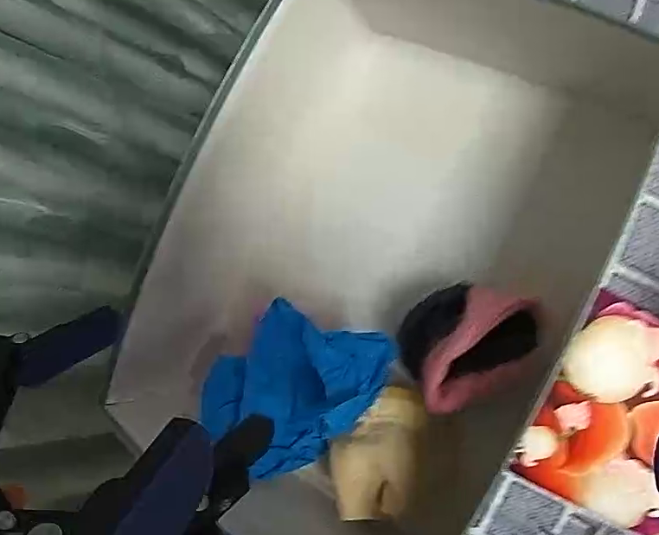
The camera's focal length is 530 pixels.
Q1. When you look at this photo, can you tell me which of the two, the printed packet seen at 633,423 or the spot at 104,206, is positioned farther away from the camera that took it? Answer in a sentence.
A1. For the printed packet seen at 633,423 versus the spot at 104,206, the deeper object is the spot at 104,206.

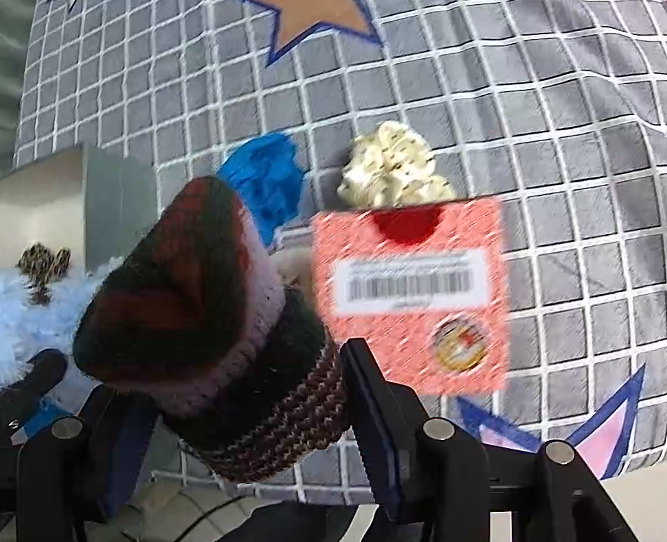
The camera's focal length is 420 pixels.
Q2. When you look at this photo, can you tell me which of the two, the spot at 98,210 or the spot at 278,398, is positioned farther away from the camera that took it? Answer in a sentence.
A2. For the spot at 98,210 versus the spot at 278,398, the deeper object is the spot at 98,210.

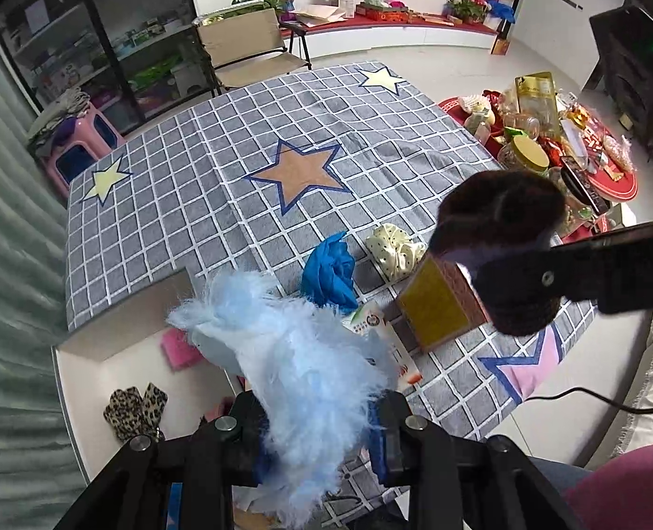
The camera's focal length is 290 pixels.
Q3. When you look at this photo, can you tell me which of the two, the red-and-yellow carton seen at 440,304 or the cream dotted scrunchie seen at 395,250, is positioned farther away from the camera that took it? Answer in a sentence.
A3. For the red-and-yellow carton seen at 440,304 versus the cream dotted scrunchie seen at 395,250, the deeper object is the cream dotted scrunchie.

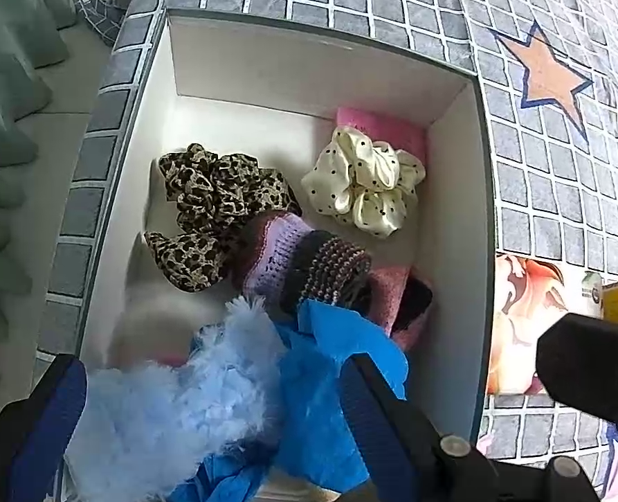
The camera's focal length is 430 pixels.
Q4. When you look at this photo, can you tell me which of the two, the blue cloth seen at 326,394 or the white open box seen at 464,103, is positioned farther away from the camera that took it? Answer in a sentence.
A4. For the blue cloth seen at 326,394 versus the white open box seen at 464,103, the deeper object is the white open box.

